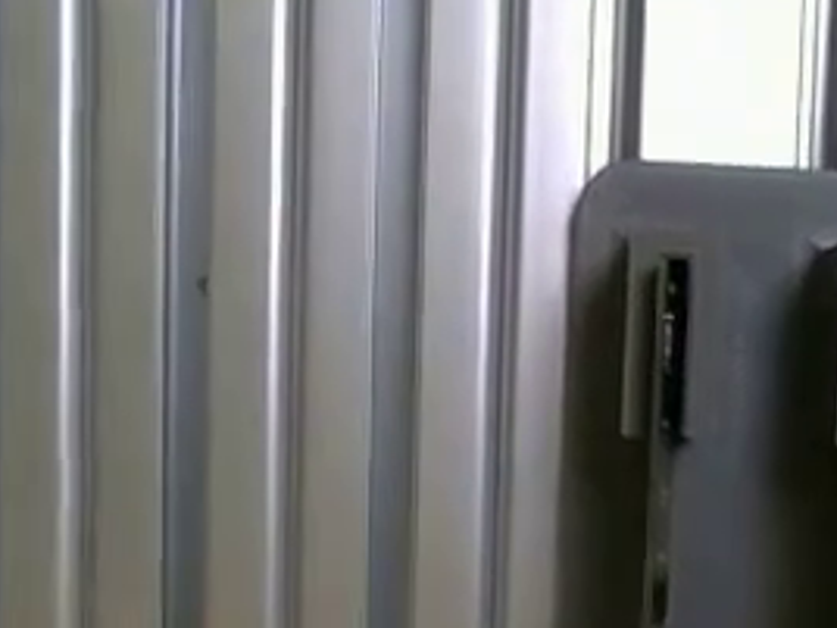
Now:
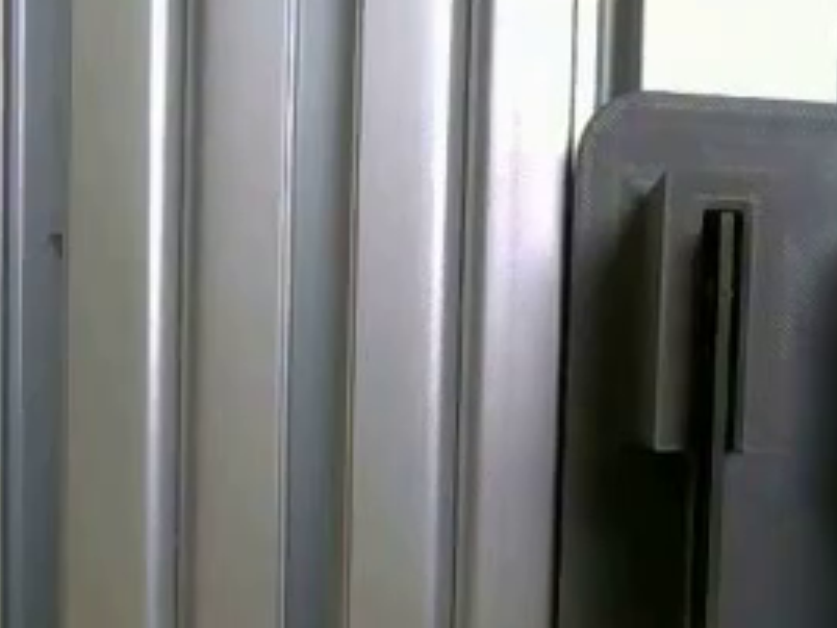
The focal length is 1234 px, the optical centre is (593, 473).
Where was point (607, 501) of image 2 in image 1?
[605, 475]
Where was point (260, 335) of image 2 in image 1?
[350, 349]
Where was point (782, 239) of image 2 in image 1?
[739, 276]
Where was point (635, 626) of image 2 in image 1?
[626, 570]
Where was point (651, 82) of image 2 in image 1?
[642, 156]
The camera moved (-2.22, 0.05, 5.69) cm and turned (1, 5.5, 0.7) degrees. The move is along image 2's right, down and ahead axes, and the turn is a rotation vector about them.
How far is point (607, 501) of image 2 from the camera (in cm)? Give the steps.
Same point in image 1: (605, 475)
Lens distortion: small
Corrected for the turn = (605, 475) rotated by (-1, -5.5, -0.7) degrees = (486, 497)
Parallax in x = 486 - 607 = -121 px
Pixels from centre = 486 - 593 = -107 px
Depth = (focal length · move right - pixels from centre · move ahead) / parallax = (1234 · (-2.22) - (-107) · 5.69) / (-121) = (-2739.48 - (-608.83)) / (-121) = -2130.65 / (-121) = 17.6 cm
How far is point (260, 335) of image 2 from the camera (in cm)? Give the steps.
Same point in image 1: (350, 349)
Lens distortion: small
Corrected for the turn = (350, 349) rotated by (-1, -5.5, -0.7) degrees = (223, 372)
Parallax in x = 223 - 260 = -37 px
Pixels from centre = 223 - 593 = -370 px
Depth = (focal length · move right - pixels from centre · move ahead) / parallax = (1234 · (-2.22) - (-370) · 5.69) / (-37) = (-2739.48 - (-2105.3)) / (-37) = -634.18 / (-37) = 17.1 cm
